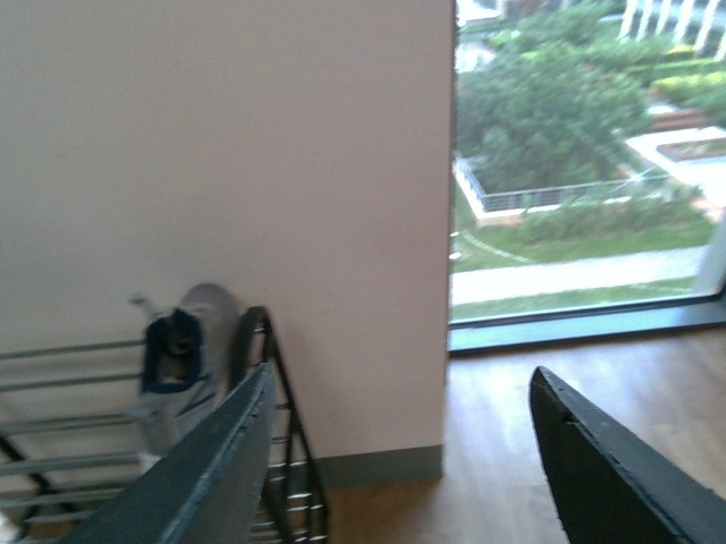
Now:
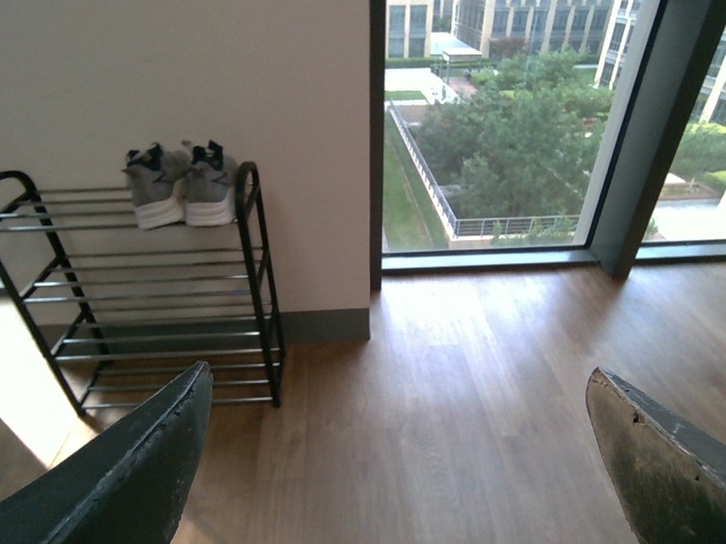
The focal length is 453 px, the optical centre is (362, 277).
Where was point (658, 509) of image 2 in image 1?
on the gripper
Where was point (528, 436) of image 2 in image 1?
hidden
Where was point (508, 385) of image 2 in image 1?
hidden
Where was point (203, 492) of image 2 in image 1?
hidden
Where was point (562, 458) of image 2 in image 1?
hidden
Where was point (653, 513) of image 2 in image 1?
on the gripper
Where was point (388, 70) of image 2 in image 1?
hidden
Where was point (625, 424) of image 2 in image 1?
on the gripper
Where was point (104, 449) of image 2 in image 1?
on the gripper
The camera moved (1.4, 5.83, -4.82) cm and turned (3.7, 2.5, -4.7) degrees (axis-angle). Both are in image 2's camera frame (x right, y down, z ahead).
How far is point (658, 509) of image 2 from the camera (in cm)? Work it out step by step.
Same point in image 1: it moves with the camera, so can't triangulate
Depth ≈ 7.8 cm
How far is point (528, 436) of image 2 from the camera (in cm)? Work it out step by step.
Same point in image 1: hidden, so can't triangulate
Depth ≈ 98.3 cm
